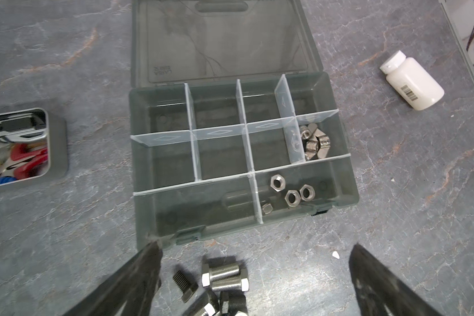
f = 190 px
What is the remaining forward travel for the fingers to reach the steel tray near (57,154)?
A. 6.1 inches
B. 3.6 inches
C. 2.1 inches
A
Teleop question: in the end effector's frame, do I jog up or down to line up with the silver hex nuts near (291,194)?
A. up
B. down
B
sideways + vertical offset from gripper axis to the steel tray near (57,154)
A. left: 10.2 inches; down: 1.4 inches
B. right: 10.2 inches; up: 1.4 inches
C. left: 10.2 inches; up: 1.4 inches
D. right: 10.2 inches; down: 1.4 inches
A
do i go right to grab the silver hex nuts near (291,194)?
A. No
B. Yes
B
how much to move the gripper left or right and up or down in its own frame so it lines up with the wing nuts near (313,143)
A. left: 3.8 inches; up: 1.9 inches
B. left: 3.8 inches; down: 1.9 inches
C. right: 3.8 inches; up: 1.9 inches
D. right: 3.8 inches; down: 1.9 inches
D
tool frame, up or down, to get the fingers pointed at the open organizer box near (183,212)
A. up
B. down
B
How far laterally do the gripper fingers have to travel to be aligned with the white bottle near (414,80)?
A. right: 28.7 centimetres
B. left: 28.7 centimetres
A
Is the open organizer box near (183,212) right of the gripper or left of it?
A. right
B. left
B
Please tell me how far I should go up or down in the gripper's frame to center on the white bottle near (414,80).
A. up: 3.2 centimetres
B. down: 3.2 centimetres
A
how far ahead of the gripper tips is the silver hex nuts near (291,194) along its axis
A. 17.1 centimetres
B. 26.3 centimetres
A
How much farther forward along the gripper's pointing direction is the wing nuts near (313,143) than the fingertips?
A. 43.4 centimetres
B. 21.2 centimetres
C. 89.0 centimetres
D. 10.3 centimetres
B
